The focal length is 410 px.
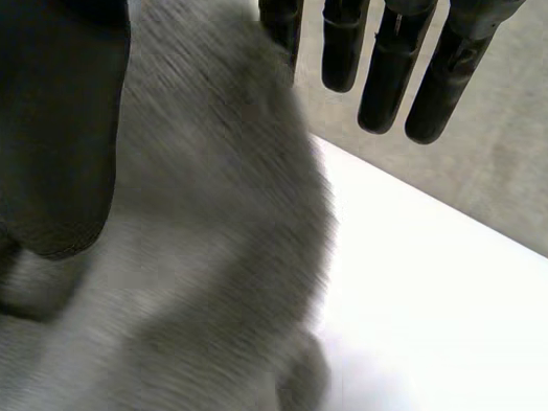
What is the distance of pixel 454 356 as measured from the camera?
337 mm

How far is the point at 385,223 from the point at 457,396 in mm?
287

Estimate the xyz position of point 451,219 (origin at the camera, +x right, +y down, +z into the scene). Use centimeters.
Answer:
(27.5, 2.1, 63.9)

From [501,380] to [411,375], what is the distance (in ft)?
0.28

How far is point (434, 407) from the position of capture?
281 mm

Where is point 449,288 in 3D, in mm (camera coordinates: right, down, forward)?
(186, 88, 438)

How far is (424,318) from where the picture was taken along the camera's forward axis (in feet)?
1.22

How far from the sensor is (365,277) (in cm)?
41.0

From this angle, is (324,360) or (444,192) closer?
(324,360)

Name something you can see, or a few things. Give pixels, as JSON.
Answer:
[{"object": "towel", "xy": [170, 268]}]

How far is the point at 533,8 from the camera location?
0.58 meters

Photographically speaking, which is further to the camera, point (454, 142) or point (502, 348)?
point (454, 142)

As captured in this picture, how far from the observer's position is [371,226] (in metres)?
0.54

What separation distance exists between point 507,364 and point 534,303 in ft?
0.51

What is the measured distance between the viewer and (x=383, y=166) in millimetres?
775

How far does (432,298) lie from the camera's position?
41.0 cm

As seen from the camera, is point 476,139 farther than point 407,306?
Yes

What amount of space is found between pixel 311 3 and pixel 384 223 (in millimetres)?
529
